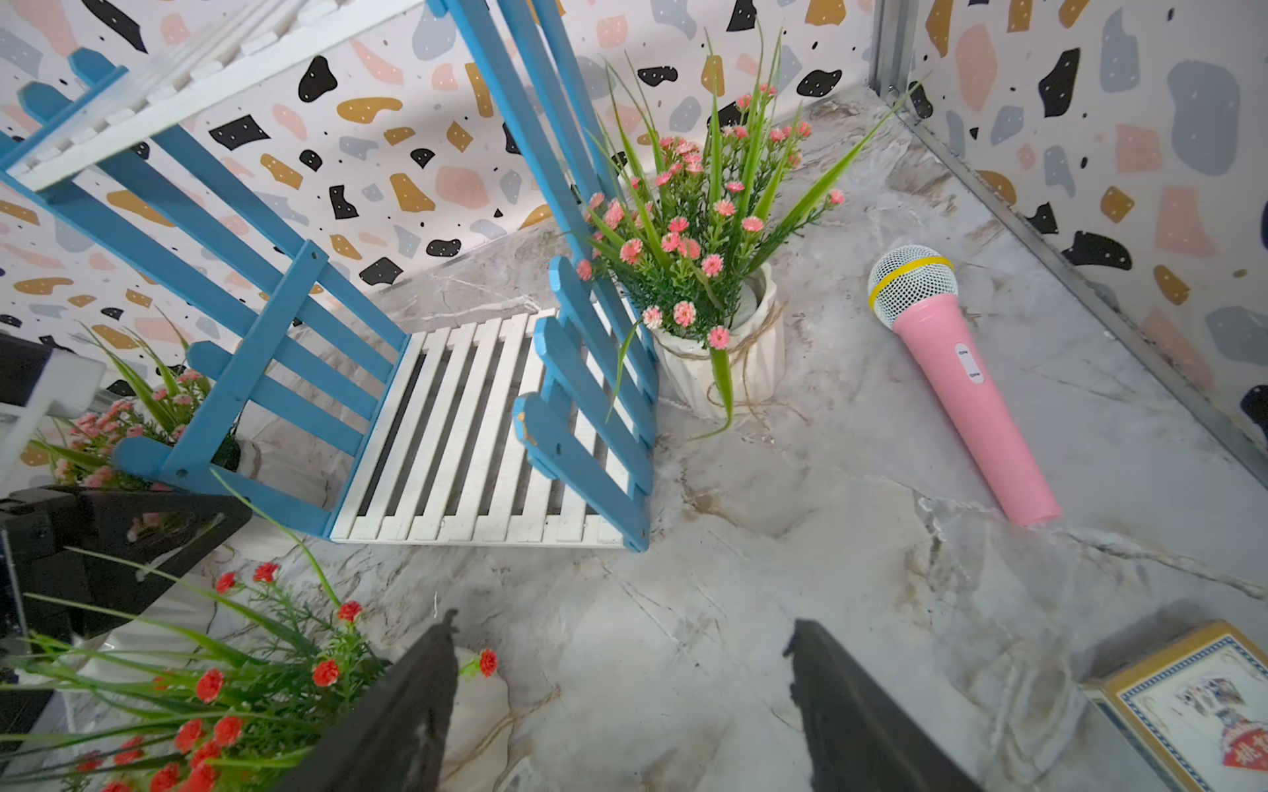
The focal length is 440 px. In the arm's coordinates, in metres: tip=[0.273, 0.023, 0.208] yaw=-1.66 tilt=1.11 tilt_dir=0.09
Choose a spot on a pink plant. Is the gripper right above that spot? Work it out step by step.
Pink plant: pixel (684, 311)
Spot straight below the gripper: (746, 699)
Gap right in the image ~ 0.010 m, ignoring height (the point only appears left of the landing spot because of the viewpoint)
Gap up in the image ~ 0.138 m
Image right, in the arm's axes = (cos(yaw), sin(yaw)) = (cos(-1.66), sin(-1.66)) = (-0.089, -0.996)
Image up, in the arm's axes = (-sin(yaw), cos(yaw)) = (0.996, -0.089)
Move = gap right * image right + gap up * image up = 0.010 * (-0.089, -0.996) + 0.138 * (0.996, -0.089) = (0.137, -0.022) m
Goal = tip + move = (0.273, 0.023) + (0.137, -0.022) = (0.410, 0.001) m
Distance to move = sqrt(0.137**2 + (-0.022)**2) = 0.139 m
Lined up (within 0.02 m)? 0.139 >= 0.02, so no
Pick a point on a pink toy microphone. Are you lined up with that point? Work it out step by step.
Pink toy microphone: pixel (913, 290)
Spot straight below the gripper: (746, 699)
Gap right in the image ~ 0.141 m
Gap up in the image ~ 0.202 m
Image right, in the arm's axes = (cos(yaw), sin(yaw)) = (cos(-1.66), sin(-1.66)) = (-0.089, -0.996)
Image up, in the arm's axes = (-sin(yaw), cos(yaw)) = (0.996, -0.089)
Move = gap right * image right + gap up * image up = 0.141 * (-0.089, -0.996) + 0.202 * (0.996, -0.089) = (0.189, -0.158) m
Goal = tip + move = (0.273, 0.023) + (0.189, -0.158) = (0.462, -0.135) m
Distance to move = sqrt(0.189**2 + (-0.158)**2) = 0.246 m
Lined up (within 0.02 m)? 0.246 >= 0.02, so no
